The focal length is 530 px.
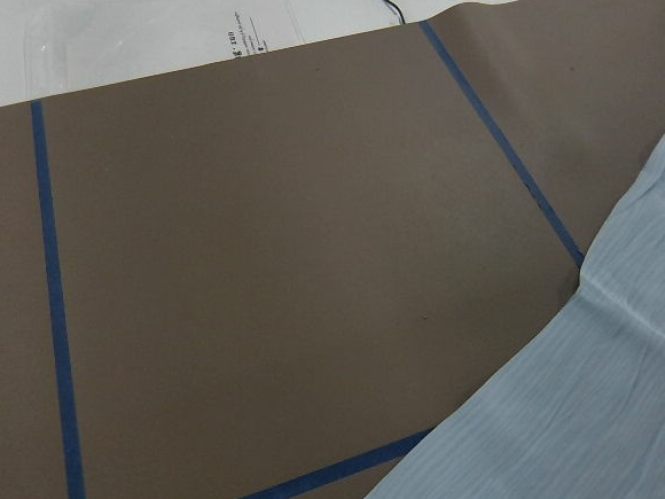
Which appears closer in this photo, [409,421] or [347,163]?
[409,421]

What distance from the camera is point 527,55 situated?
0.56m

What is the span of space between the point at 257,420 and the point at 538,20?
0.52 metres

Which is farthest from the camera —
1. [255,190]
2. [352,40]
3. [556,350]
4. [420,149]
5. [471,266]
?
[352,40]

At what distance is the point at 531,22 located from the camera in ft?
1.94

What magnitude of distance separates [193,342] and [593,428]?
0.29 meters

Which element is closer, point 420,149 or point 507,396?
point 507,396

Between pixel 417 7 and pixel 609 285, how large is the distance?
0.51 m

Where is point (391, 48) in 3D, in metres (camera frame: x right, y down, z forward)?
(0.062, -0.209, 0.559)

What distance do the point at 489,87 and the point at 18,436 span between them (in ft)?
1.63

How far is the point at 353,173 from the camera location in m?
0.47

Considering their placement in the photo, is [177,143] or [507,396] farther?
[177,143]

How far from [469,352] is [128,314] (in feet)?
0.83

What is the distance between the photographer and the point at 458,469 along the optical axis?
0.35 metres

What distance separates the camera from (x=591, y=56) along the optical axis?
1.859ft

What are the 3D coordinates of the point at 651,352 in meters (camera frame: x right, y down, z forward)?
(0.240, 0.077, 0.397)

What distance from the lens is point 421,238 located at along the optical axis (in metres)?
0.44

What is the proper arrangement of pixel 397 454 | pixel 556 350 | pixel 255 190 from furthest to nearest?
pixel 255 190, pixel 556 350, pixel 397 454

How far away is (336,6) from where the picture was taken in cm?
75.6

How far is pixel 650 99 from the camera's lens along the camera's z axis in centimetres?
53.8

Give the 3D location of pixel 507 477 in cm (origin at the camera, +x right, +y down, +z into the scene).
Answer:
(11.5, 15.0, 34.8)

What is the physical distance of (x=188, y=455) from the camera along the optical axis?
1.141 ft

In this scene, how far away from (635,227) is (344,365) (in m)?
0.28
